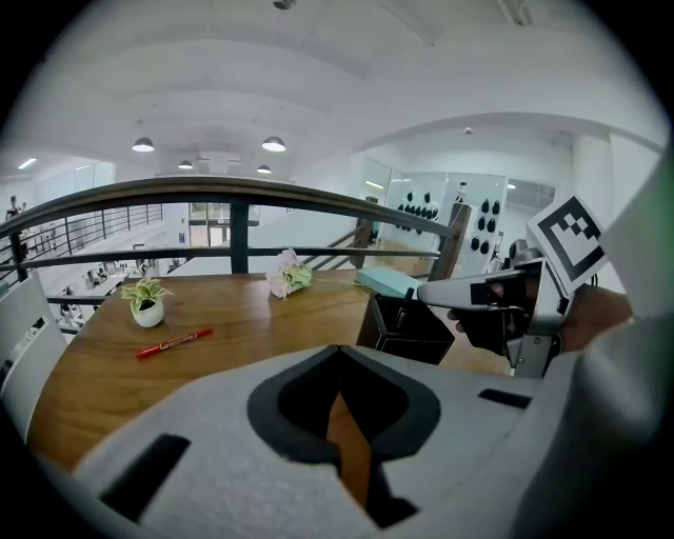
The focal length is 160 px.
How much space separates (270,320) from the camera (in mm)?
294

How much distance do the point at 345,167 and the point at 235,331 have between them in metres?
3.625

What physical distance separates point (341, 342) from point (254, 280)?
307 mm

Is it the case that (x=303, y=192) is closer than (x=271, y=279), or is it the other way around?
(x=271, y=279)

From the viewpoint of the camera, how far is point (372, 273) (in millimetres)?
540

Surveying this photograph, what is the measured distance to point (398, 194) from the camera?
3.816m

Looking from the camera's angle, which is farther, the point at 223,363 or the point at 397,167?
the point at 397,167

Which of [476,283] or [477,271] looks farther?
[477,271]

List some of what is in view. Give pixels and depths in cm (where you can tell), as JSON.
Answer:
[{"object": "flower sprig", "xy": [286, 277], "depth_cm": 36.1}, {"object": "holder", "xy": [413, 327]}, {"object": "railing", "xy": [233, 195], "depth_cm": 40.8}, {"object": "marker", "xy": [174, 342]}]

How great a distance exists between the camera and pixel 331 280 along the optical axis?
0.513 meters

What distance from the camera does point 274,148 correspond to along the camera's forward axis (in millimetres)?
2987

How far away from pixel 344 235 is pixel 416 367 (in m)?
2.433

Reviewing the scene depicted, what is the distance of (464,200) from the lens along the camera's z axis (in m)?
2.500

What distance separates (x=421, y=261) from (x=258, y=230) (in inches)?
117.26

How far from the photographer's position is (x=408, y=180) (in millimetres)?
3588

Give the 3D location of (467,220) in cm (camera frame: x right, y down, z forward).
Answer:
(121.5, -43.5, 119.9)

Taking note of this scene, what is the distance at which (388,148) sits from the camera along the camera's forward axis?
10.223 ft

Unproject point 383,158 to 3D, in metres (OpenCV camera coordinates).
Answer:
(1.124, -2.590, 3.250)
